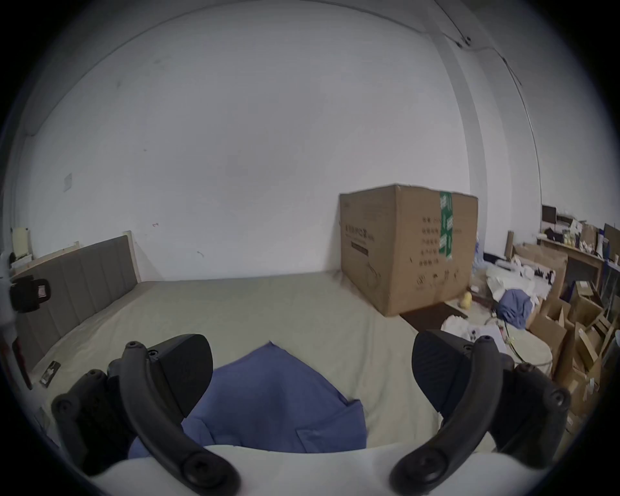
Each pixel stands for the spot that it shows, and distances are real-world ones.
The distance from the spot at <252, 279> to the spot at <232, 145> is 83.7 centimeters.
Measured point to point, the spot at <416, 331> and the spot at <421, 236> are 34.0 centimeters apart.
The range from the camera to the spot at <416, 331> is 52.9 centimeters.
Of the spot at <236, 240> and the spot at <287, 301>, the one sitting further away is the spot at <236, 240>.
The depth at the spot at <252, 279> is 106.5 centimeters.
Of the pair the spot at <232, 145> and the spot at <397, 249>, the one farther out is the spot at <232, 145>.
The photo places the spot at <421, 236> at a depth of 59.4 centimeters.
The estimated distance from the spot at <236, 240> to the spot at <397, 249> is 90.3 centimeters.
